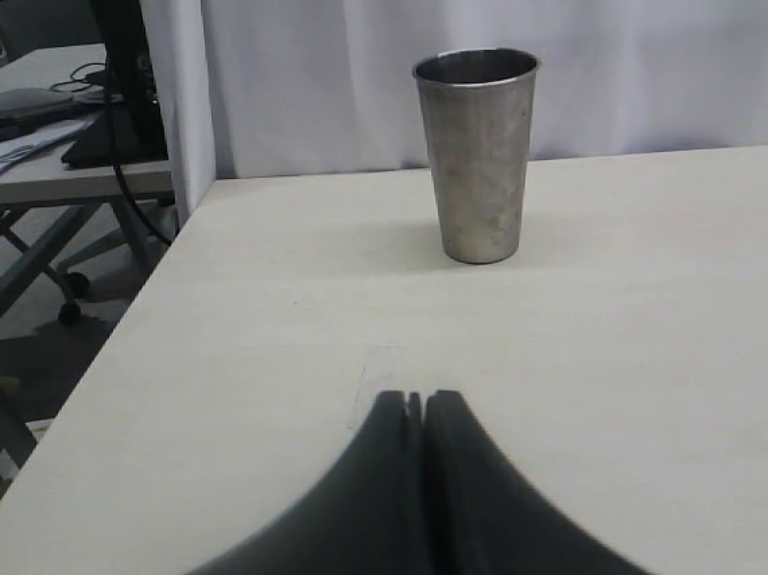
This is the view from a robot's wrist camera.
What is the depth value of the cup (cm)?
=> approximately 45.8 cm
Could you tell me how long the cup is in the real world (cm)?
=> approximately 15.9 cm
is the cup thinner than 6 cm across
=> nope
